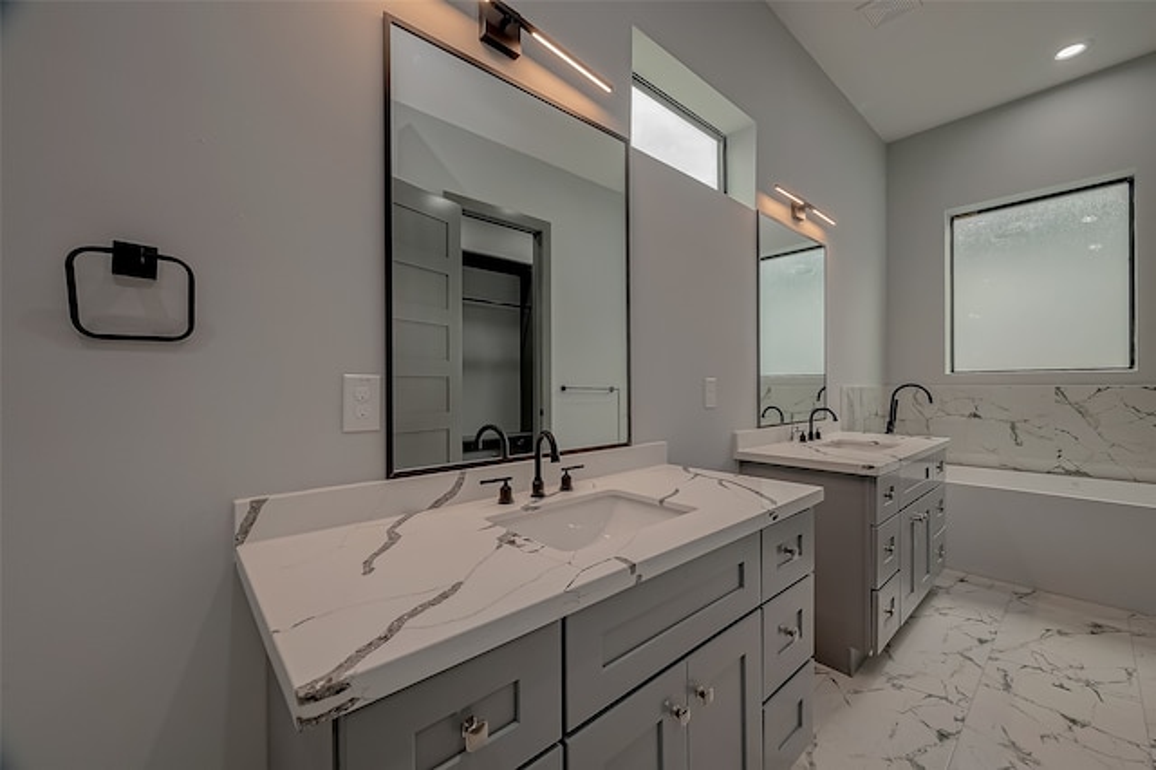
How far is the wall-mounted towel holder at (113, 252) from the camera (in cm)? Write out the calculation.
Edge pixels: (66, 291), (195, 291)
True size ≈ 21.0 cm
Apparent size = 195 - 66 = 129 px
Focal length ≈ 460 px
Distance from the camera = focal length · true size / apparent size = 460 · 21.0 / 129 = 74.9 cm
